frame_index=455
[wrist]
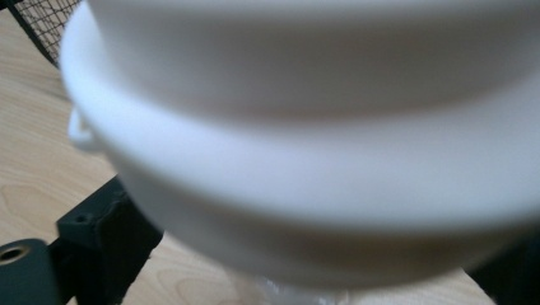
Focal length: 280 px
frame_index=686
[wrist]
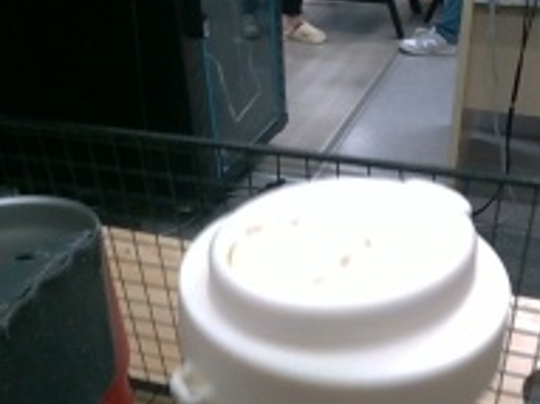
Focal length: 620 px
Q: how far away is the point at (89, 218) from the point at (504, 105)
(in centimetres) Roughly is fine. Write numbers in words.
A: One hundred forty centimetres
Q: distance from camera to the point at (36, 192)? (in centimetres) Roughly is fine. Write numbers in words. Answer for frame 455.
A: Twenty-two centimetres
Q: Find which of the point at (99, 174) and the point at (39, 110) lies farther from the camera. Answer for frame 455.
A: The point at (39, 110)
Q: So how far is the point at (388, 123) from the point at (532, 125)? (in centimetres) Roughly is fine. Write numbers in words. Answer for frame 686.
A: Fifty-two centimetres
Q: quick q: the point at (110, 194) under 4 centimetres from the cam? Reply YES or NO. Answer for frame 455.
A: NO
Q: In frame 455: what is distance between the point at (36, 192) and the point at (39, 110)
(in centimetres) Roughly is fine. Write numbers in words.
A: Eleven centimetres
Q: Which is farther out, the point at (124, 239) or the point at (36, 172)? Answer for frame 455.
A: The point at (36, 172)
